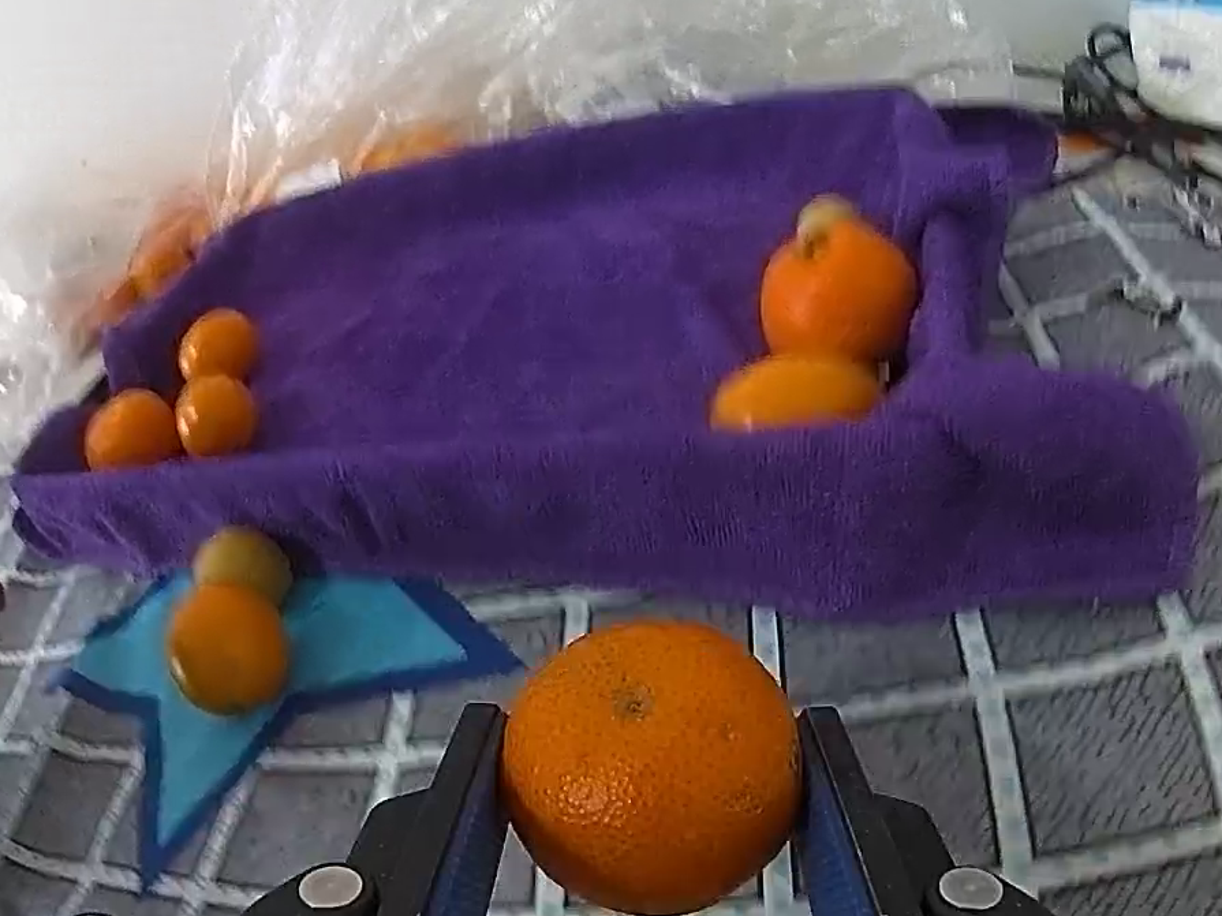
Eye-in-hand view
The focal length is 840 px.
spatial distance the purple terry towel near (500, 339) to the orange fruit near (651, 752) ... 210 mm
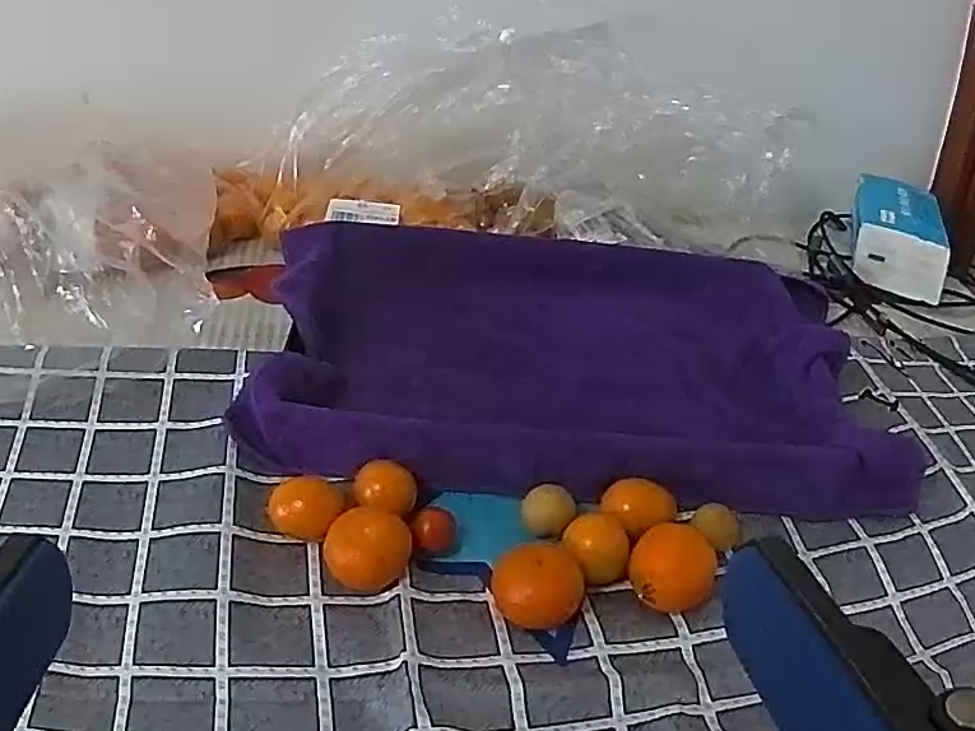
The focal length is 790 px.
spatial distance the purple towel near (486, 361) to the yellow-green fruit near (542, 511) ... 136 mm
